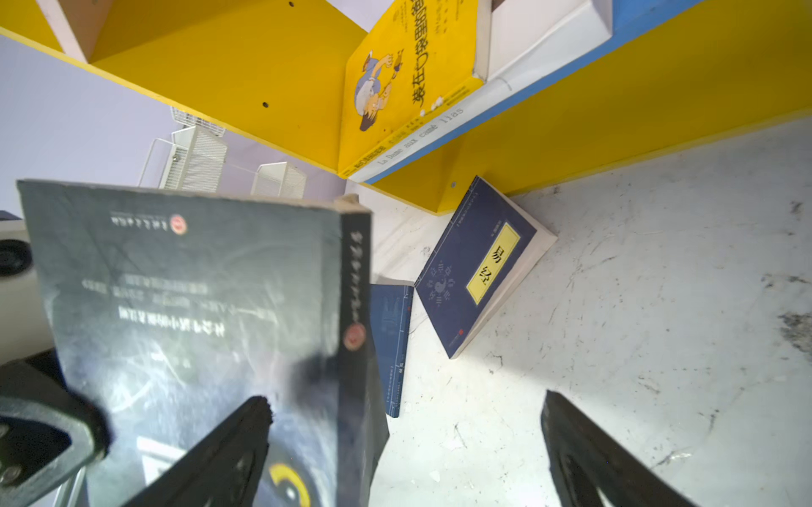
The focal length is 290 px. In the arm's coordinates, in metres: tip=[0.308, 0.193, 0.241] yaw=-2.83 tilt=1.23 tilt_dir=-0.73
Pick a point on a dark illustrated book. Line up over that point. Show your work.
Dark illustrated book: at (188, 307)
Where the gripper would land: (647, 404)
Offset right in the picture ≈ -0.040 m
Offset up in the picture ≈ 0.031 m
Picture right, in the arm's axes = (cos(yaw), sin(yaw)) = (cos(-2.83), sin(-2.83)) = (-0.952, -0.307)
Picture up, in the arm's axes = (-sin(yaw), cos(yaw)) = (0.307, -0.952)
Move = offset right · picture right + offset up · picture up = -0.040 · (-0.952, -0.307) + 0.031 · (0.307, -0.952) = (0.048, -0.017) m
Target = tip + move = (0.308, 0.193) + (0.048, -0.017) = (0.356, 0.176) m
Length of the move = √(0.048² + (-0.017)²) = 0.051 m
Lined up to begin with (within 0.02 m)? 0.051 ≥ 0.02, so no
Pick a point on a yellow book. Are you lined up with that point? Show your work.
Yellow book: at (408, 88)
Where the gripper would land: (647, 404)
Offset right in the picture ≈ -0.034 m
Offset up in the picture ≈ 0.222 m
Picture right, in the arm's axes = (cos(yaw), sin(yaw)) = (cos(-2.83), sin(-2.83)) = (-0.952, -0.307)
Picture up, in the arm's axes = (-sin(yaw), cos(yaw)) = (0.307, -0.952)
Move = offset right · picture right + offset up · picture up = -0.034 · (-0.952, -0.307) + 0.222 · (0.307, -0.952) = (0.101, -0.201) m
Target = tip + move = (0.308, 0.193) + (0.101, -0.201) = (0.409, -0.008) m
Length of the move = √(0.101² + (-0.201)²) = 0.225 m
Lined up (within 0.02 m)? 0.225 ≥ 0.02, so no
